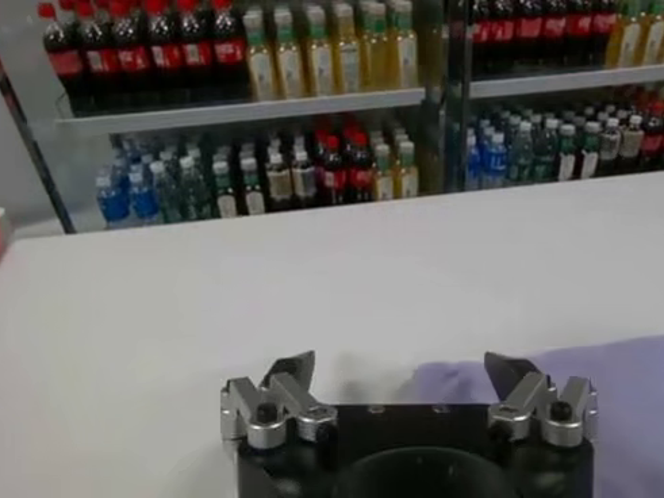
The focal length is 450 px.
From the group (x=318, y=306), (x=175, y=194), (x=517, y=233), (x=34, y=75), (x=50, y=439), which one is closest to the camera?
(x=50, y=439)

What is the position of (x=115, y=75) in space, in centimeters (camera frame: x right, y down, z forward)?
(-49.4, -39.9, 107.3)

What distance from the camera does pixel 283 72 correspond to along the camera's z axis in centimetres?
110.1

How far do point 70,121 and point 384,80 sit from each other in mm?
755

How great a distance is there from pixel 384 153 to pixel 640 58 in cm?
76.1

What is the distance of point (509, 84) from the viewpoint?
1127 mm

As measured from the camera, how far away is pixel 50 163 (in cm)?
108.7

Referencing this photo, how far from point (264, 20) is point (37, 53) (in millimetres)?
504

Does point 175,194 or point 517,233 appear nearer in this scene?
point 517,233

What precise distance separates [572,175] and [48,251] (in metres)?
1.362

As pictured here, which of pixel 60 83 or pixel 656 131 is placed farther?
pixel 656 131

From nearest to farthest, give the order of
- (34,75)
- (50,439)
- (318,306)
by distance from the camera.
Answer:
(50,439) → (318,306) → (34,75)

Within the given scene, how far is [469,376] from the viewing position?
237 millimetres

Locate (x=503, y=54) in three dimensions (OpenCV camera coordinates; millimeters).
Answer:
(453, -512, 1143)

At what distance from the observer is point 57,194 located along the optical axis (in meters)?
1.109

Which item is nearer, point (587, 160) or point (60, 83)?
point (60, 83)

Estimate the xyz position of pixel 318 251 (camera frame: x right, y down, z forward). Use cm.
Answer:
(-1.0, 0.2, 36.0)

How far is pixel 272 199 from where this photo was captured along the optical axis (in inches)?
49.51

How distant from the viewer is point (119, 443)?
228mm

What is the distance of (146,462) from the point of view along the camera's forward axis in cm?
21.7

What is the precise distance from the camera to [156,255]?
1.232 ft

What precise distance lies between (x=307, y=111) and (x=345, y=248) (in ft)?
2.757

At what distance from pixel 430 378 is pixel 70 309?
252mm
